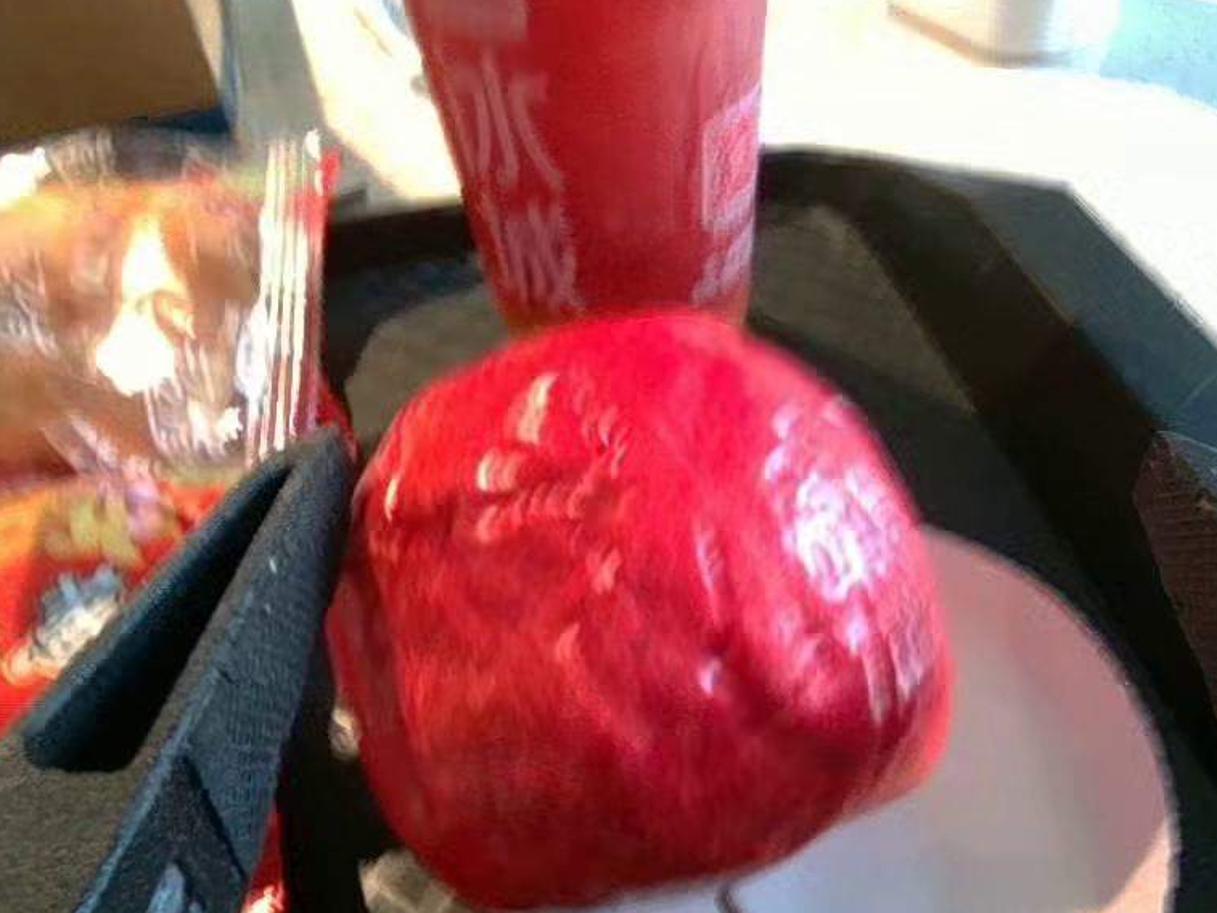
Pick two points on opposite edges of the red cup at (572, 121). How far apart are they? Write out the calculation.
True span ≈ 6.2 cm
Opposite edges: (441, 121), (759, 121)
Span in the image = 759 − 441 = 318 px
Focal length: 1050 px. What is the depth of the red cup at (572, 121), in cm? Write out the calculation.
Depth = focal length × true span ÷ span in the image = 1050 × 6.2 ÷ 318 = 20.5 cm
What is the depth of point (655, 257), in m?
0.213
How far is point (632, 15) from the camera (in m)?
0.178
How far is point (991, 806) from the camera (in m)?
0.163
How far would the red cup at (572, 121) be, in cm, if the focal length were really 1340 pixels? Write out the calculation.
Depth = focal length × true span ÷ span in the image = 1340 × 6.2 ÷ 318 = 26.1 cm
